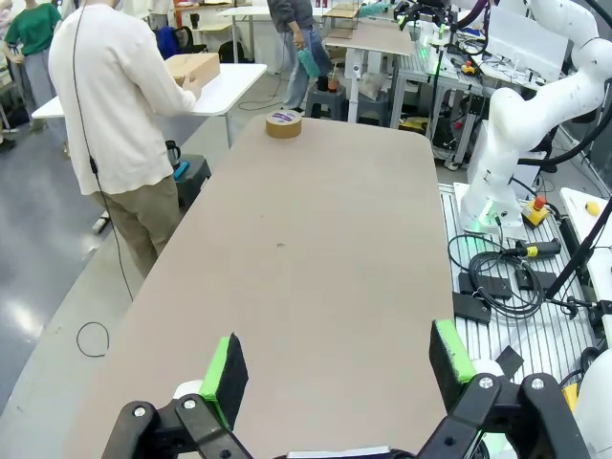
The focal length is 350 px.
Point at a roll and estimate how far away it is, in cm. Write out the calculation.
Location: (283, 123)
Edge pixels: (266, 124), (301, 124)
Apparent span = 301 − 266 = 35 px
Physical span ≈ 10.7 cm
Depth = focal length × physical span / apparent span = 350 × 10.7 / 35 = 107.0 cm
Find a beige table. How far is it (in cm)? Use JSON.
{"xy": [324, 249], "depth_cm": 71.4}
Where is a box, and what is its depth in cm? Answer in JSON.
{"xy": [191, 66], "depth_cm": 129.6}
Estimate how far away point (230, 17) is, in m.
3.618
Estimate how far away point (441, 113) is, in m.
2.504
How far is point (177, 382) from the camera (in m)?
0.500
